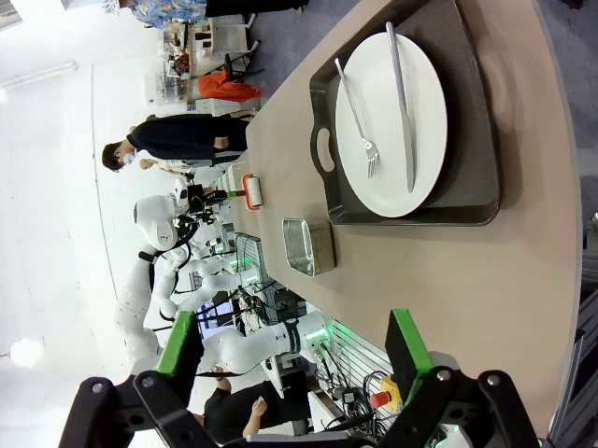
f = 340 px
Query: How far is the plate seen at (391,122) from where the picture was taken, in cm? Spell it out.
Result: Forty-four centimetres.
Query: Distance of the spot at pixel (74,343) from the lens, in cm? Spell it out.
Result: Three hundred ninety-three centimetres.
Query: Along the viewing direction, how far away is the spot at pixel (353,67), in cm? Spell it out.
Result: Forty-eight centimetres.
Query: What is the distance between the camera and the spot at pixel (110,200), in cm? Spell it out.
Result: Four hundred thirty-five centimetres.
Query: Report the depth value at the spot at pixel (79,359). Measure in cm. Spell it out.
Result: Three hundred ninety-two centimetres.
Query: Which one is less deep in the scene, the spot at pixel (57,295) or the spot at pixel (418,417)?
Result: The spot at pixel (418,417).
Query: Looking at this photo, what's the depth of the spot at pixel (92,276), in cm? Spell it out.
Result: Four hundred sixteen centimetres.
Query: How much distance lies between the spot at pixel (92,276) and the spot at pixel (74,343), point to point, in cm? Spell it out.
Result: One hundred four centimetres.
